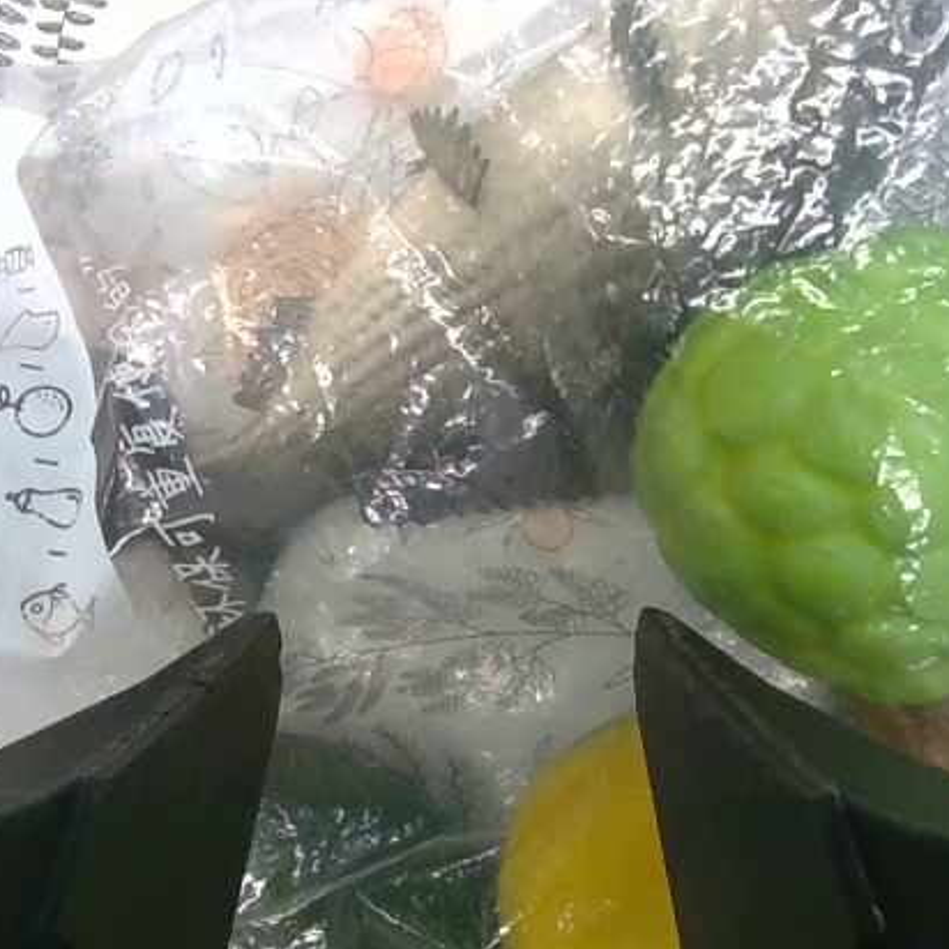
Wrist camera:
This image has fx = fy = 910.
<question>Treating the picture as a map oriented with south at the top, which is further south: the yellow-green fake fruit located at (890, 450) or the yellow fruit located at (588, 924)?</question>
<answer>the yellow-green fake fruit</answer>
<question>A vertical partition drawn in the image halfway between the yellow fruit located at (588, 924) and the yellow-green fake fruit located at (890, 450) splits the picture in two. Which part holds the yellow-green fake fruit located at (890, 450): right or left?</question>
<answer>right</answer>
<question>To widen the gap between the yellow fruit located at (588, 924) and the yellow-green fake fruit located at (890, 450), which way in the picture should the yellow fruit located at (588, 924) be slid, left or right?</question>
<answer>left</answer>
